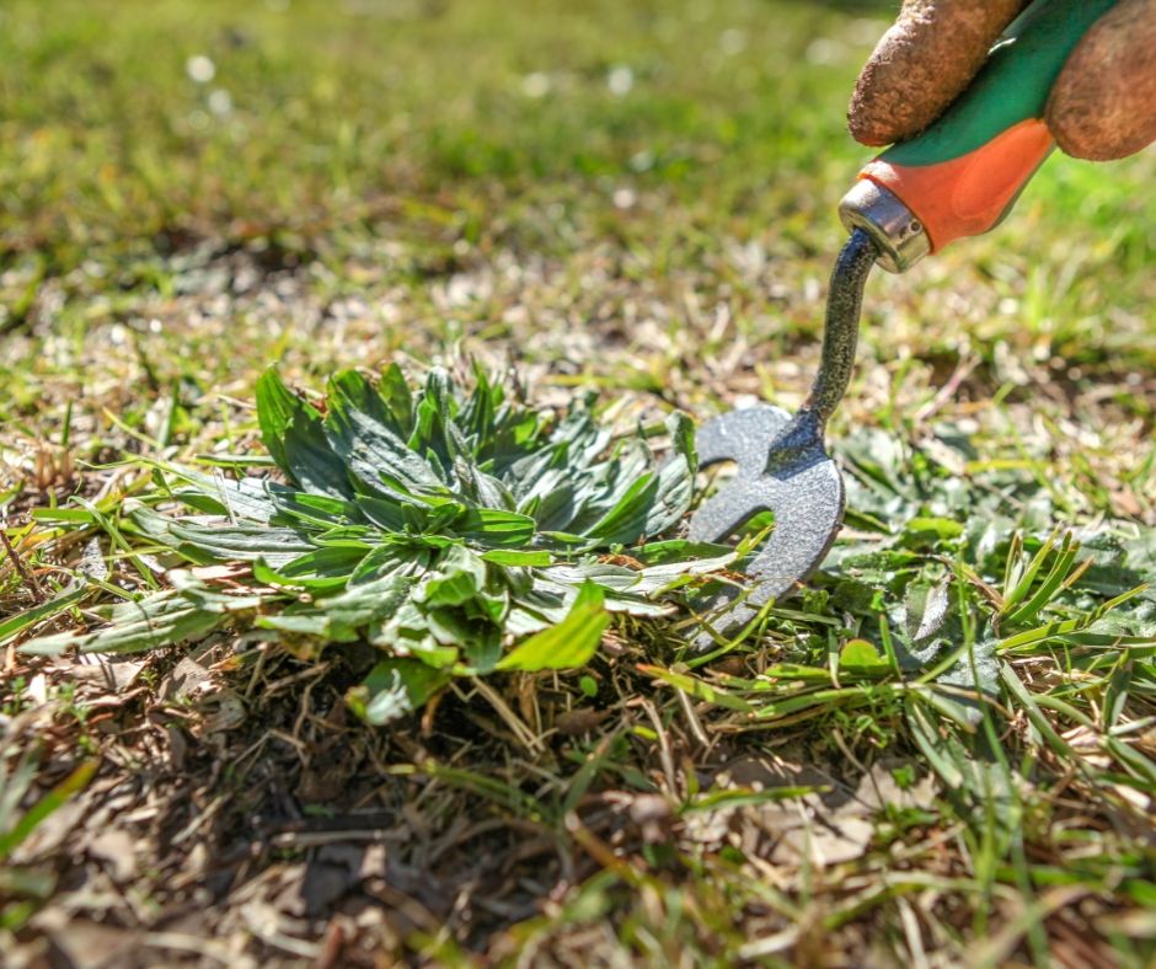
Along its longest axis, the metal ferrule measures 1in.
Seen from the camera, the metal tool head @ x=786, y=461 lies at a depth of 15in.
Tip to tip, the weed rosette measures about 7in.
